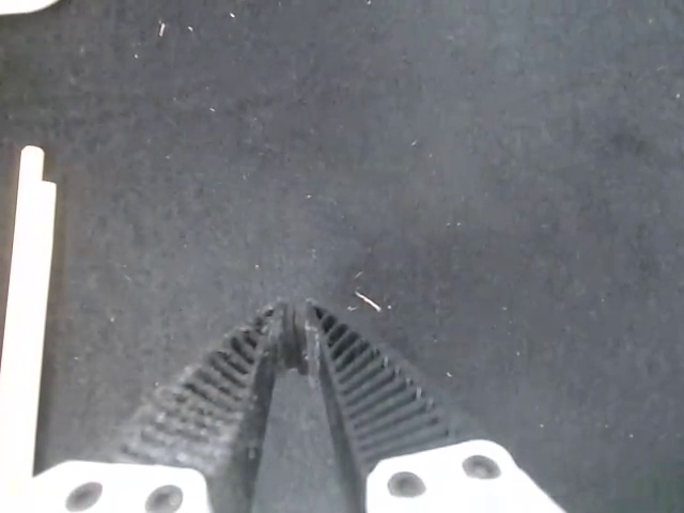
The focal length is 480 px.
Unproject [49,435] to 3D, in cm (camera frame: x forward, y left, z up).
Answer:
(14.9, 8.7, -5.7)

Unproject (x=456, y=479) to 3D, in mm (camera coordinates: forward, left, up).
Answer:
(78, -19, -37)

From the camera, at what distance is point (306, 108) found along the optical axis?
0.491 feet

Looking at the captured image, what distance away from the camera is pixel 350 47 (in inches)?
5.89

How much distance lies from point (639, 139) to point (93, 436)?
0.19m

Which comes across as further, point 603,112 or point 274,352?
point 603,112

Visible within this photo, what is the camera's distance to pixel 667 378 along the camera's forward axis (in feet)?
0.47

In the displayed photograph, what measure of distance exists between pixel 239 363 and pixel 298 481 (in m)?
0.06

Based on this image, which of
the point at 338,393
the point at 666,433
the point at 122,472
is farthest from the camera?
the point at 666,433

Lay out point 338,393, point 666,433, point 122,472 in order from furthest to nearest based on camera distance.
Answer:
point 666,433 → point 338,393 → point 122,472

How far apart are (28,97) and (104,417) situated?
10.2 cm

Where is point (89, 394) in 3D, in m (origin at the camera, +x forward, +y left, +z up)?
(0.149, 0.075, -0.044)

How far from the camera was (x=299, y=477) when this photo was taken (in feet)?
0.48

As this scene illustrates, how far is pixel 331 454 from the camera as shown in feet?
0.48

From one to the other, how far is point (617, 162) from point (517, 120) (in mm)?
32

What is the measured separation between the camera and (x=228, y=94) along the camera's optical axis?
151 mm

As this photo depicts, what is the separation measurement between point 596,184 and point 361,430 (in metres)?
0.11

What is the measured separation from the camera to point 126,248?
0.15 m

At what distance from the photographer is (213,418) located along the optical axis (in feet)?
0.30

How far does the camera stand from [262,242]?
0.489 feet

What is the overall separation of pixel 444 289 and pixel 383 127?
0.173 feet

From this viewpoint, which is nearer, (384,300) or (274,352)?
(274,352)

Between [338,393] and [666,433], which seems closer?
[338,393]
